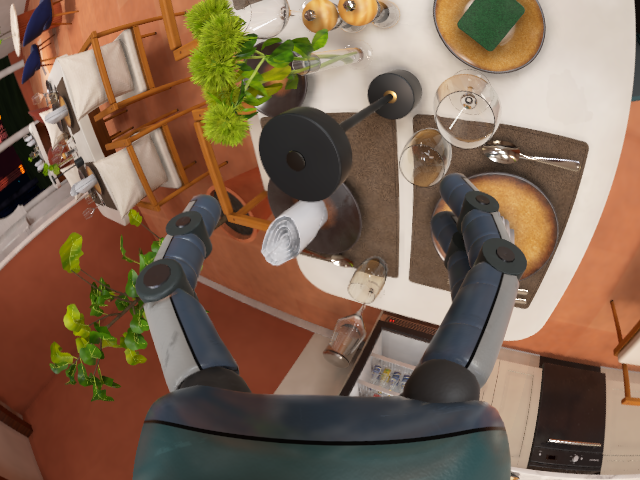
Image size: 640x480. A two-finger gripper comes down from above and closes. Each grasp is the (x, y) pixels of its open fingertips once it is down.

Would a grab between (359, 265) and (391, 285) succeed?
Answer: No

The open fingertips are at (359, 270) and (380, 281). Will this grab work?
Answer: No

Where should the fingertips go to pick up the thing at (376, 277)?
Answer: [[353, 269], [385, 287]]

